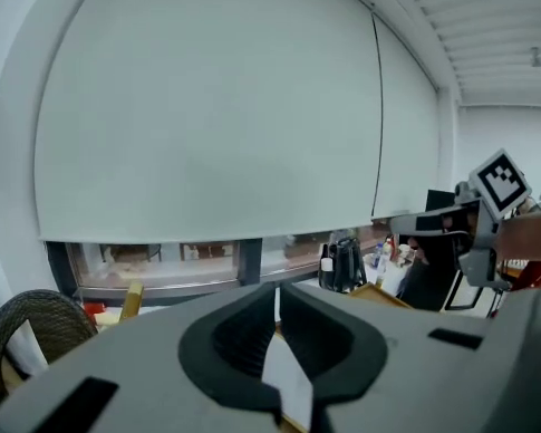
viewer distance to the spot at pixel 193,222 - 0.587 m
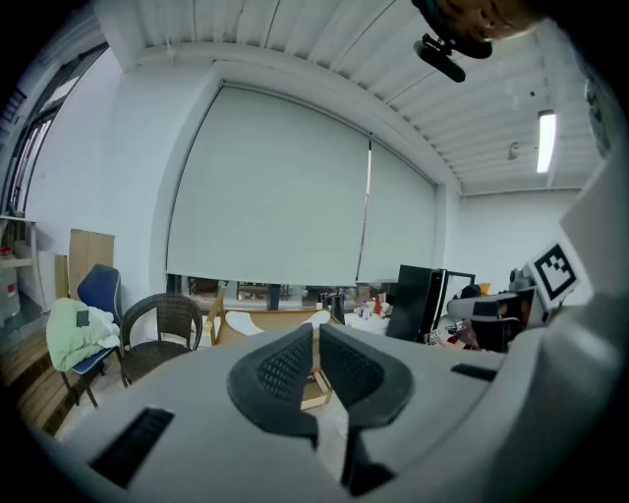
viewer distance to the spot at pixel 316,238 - 1.352 m
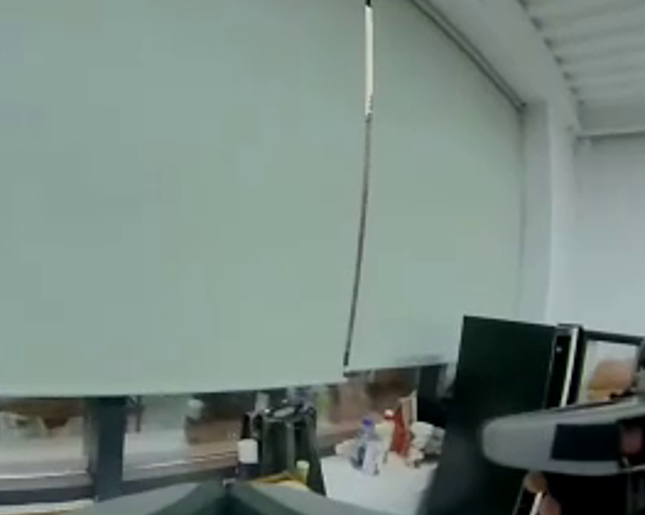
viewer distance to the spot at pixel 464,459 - 1.407 m
